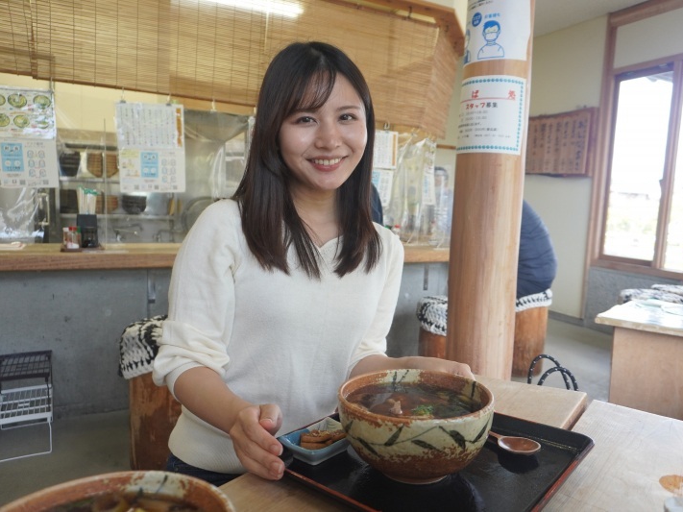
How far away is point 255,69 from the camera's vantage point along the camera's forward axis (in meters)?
3.52

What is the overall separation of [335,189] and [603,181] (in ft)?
18.8

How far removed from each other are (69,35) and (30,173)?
88 cm

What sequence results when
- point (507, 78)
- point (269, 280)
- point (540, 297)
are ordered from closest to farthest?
point (269, 280) < point (507, 78) < point (540, 297)

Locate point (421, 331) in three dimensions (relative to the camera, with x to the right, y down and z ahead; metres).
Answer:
(0.61, 0.58, 3.73)

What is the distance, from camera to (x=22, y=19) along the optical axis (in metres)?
2.87

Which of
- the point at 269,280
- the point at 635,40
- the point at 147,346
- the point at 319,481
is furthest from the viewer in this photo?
the point at 635,40

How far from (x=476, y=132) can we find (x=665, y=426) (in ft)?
3.08

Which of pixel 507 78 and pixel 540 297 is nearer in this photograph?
pixel 507 78

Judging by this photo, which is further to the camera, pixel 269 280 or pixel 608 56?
pixel 608 56

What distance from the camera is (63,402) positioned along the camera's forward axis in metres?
3.07

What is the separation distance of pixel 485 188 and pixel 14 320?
9.21ft

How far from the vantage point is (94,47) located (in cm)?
306

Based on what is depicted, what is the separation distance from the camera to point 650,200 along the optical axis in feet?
18.1

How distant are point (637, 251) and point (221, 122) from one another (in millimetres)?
4881

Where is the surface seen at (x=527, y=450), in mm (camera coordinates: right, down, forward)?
(304, 316, 788)

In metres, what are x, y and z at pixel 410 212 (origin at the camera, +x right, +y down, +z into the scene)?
(0.63, -0.40, 4.45)

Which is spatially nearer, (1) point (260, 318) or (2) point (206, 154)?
(1) point (260, 318)

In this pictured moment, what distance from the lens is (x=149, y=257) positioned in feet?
9.62

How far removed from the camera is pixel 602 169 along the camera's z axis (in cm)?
585

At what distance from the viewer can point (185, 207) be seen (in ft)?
15.9

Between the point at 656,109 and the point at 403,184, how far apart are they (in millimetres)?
3255

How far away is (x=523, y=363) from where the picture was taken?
412 centimetres
